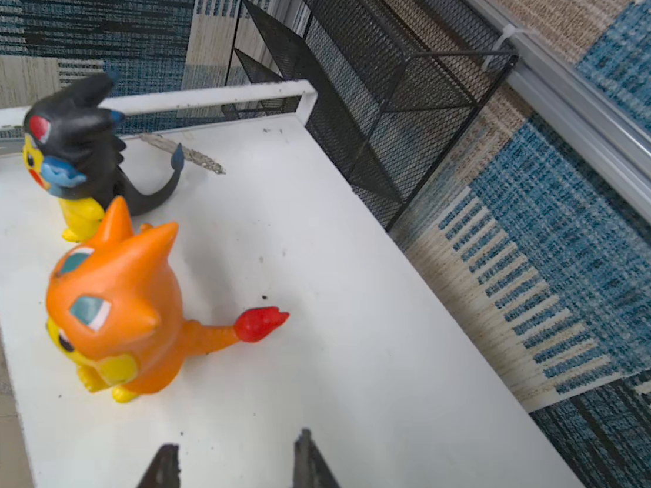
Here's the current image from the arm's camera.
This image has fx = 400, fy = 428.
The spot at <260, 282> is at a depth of 0.187 meters.
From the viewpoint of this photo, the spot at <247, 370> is 0.160 meters away.
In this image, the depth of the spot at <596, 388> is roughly 0.427 meters.
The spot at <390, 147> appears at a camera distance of 0.571 meters.
